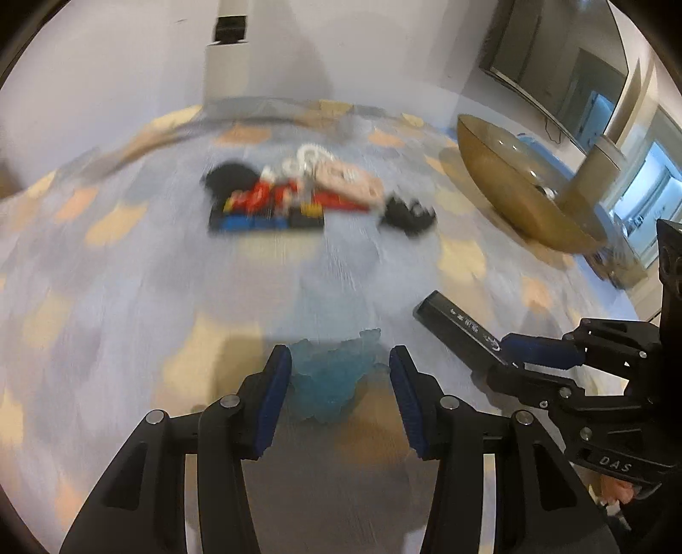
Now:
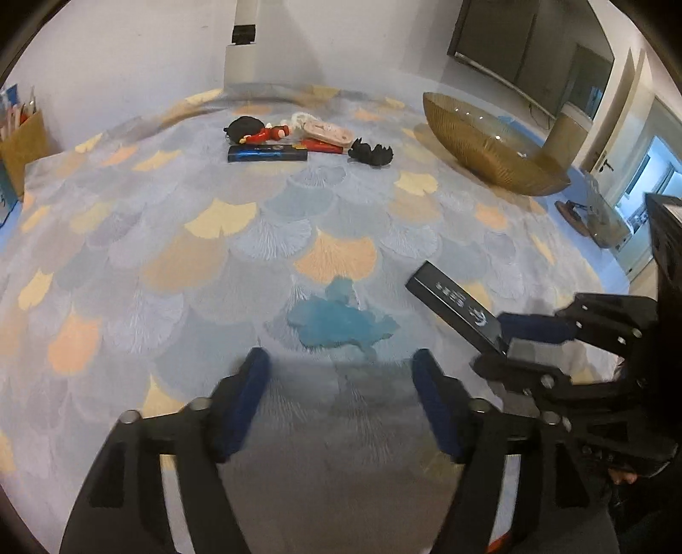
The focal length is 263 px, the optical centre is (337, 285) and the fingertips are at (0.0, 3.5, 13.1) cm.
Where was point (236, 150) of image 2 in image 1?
[222, 217]
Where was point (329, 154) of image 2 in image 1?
[351, 216]
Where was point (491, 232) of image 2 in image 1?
[536, 319]
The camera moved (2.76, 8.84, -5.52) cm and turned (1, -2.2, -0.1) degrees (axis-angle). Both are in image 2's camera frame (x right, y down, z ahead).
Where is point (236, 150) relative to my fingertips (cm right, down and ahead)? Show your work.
Match in image 1: (222, 217)
Lens distortion: too large to triangulate
Depth by eye: about 21.7 cm
Right of the camera: about -9.8 cm
Down from the camera: about -13.0 cm
Offset = (right, down, depth) - fingertips = (-9.8, -13.0, 21.7) - (0.0, 3.5, 13.1) = (-9.8, -16.5, 8.6) cm
Between the fingers? no
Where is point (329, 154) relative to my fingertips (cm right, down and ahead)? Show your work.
Match in image 1: (351, 216)
Lens distortion: too large to triangulate
Depth by eye: about 25.5 cm
Right of the camera: about -0.9 cm
Down from the camera: about -14.0 cm
Offset = (right, down, depth) - fingertips = (-0.9, -14.0, 25.5) - (0.0, 3.5, 13.1) = (-0.9, -17.5, 12.4) cm
Between the fingers? no
